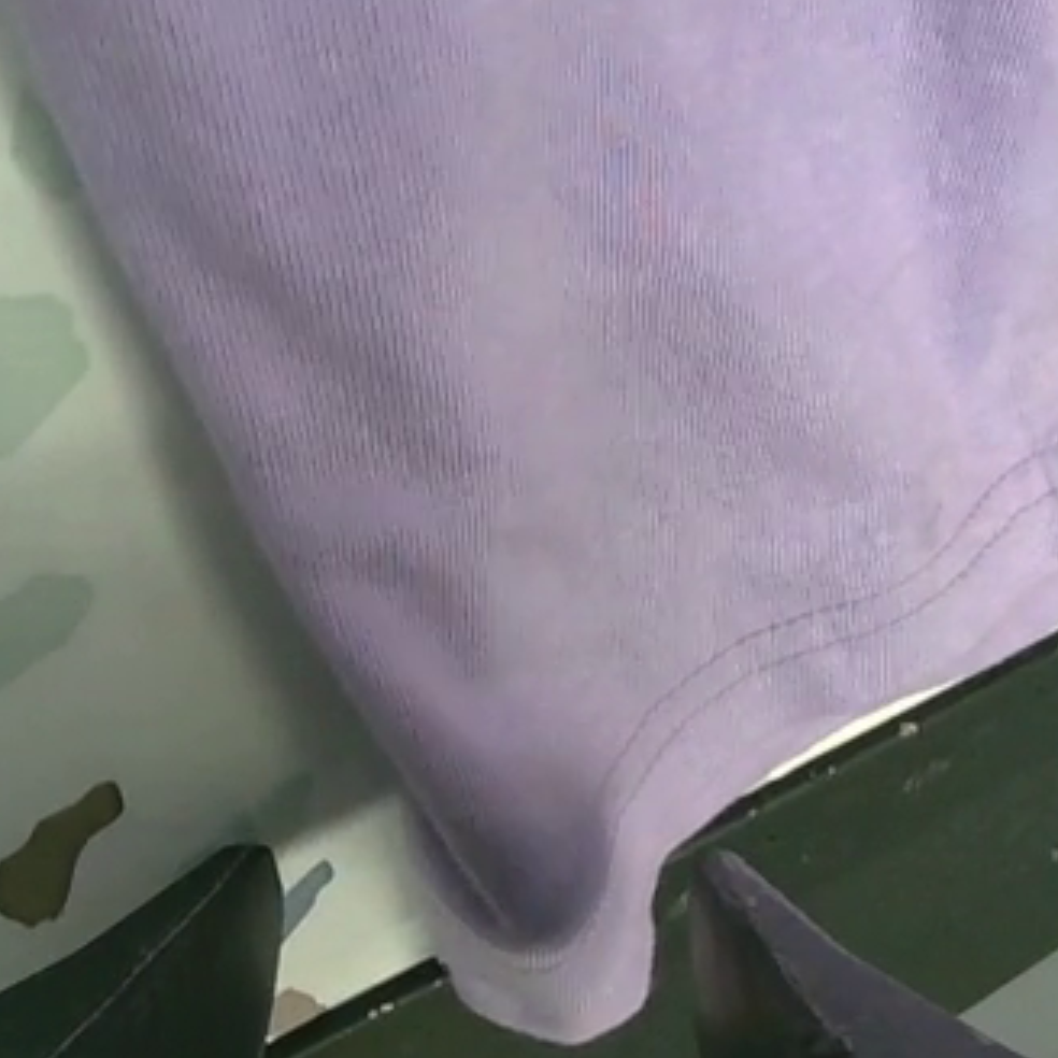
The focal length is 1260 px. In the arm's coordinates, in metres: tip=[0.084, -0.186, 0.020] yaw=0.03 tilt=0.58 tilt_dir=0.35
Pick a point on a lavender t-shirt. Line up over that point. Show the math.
Lavender t-shirt: at (701, 295)
Going straight down, the gripper lands at: (463, 852)
Gap right in the image ≈ 0.039 m
Gap up in the image ≈ 0.057 m
Image right, in the arm's axes = (cos(yaw), sin(yaw)) = (cos(0.03), sin(0.03)) = (1.000, 0.030)
Image up, in the arm's axes = (-sin(yaw), cos(yaw)) = (-0.030, 1.000)
Move = gap right × image right + gap up × image up = 0.039 × (1.000, 0.030) + 0.057 × (-0.030, 1.000) = (0.037, 0.058) m
Goal = tip + move = (0.084, -0.186) + (0.037, 0.058) = (0.121, -0.128) m
Length of the move = √(0.037² + 0.058²) = 0.069 m
Lined up to begin with (within 0.02 m)? 0.069 ≥ 0.02, so no
